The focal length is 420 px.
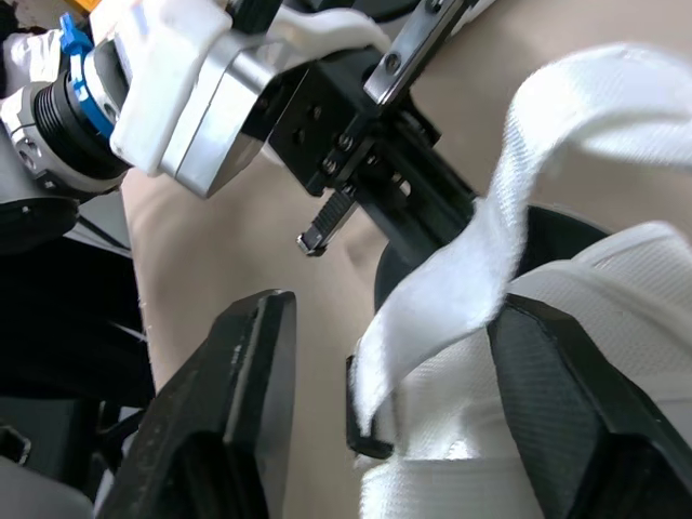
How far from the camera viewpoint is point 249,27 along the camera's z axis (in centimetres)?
10.3

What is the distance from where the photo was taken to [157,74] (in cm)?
10.0

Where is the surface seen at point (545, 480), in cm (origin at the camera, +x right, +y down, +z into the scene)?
(3.4, 3.7, 7.2)

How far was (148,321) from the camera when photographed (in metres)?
0.288

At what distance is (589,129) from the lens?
0.253 ft

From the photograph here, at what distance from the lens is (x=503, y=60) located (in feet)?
0.691

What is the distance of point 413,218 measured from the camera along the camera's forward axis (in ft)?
0.482

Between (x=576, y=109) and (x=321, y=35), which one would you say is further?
(x=321, y=35)

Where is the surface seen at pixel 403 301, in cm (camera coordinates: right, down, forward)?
(1.4, 0.9, 10.2)

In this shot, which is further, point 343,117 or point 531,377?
point 343,117

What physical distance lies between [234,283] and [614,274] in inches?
7.82

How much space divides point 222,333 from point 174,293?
228mm

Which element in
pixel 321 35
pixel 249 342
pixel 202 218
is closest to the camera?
pixel 249 342

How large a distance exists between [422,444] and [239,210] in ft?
0.677

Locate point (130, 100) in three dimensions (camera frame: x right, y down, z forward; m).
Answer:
(-0.053, -0.040, 0.104)

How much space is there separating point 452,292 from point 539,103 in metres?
0.042

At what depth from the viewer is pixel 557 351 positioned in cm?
6.9

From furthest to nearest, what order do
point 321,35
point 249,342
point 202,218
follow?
point 202,218 → point 321,35 → point 249,342

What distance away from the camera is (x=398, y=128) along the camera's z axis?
0.493 feet

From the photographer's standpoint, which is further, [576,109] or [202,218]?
[202,218]

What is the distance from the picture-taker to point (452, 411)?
10.7cm

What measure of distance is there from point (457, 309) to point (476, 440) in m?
0.034

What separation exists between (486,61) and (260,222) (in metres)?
0.155
